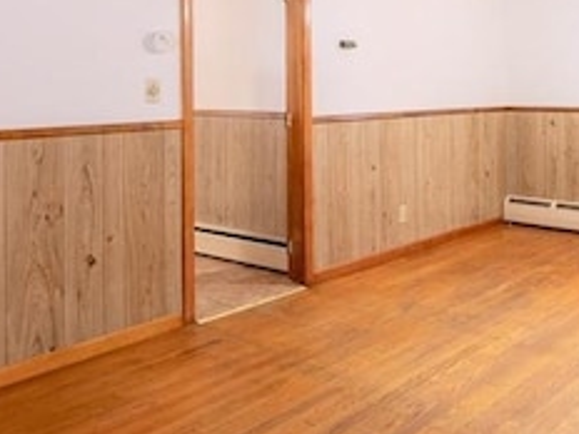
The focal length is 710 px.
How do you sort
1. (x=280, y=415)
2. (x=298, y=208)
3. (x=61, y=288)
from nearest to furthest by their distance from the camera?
1. (x=280, y=415)
2. (x=61, y=288)
3. (x=298, y=208)

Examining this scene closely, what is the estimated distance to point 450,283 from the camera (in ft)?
15.6

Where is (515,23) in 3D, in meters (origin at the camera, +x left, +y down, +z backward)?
(-2.09, -1.80, -6.26)

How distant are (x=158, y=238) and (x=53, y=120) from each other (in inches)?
32.5

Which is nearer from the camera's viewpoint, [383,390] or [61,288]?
[383,390]

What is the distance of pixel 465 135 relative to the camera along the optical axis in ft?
19.7

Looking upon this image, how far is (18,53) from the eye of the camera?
360 centimetres

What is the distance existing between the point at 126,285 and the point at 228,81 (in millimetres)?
2193

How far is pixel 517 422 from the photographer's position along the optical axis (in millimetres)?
2807

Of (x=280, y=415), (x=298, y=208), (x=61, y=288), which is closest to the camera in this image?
(x=280, y=415)

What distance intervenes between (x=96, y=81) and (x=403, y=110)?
2431 mm

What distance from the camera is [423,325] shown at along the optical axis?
401 centimetres

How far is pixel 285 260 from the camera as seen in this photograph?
5.27 m

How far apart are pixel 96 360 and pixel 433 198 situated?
288cm

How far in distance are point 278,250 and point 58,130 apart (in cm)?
200

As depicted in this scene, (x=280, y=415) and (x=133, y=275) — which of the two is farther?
(x=133, y=275)

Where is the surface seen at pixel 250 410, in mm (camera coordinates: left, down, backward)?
(120, 782, -3212)

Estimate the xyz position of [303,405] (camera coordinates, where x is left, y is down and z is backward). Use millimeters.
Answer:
(-91, 776, -3198)

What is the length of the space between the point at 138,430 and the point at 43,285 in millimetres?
988

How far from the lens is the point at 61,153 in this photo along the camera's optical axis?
3771 millimetres

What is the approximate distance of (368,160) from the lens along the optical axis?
525 centimetres

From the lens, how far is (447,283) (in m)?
4.76
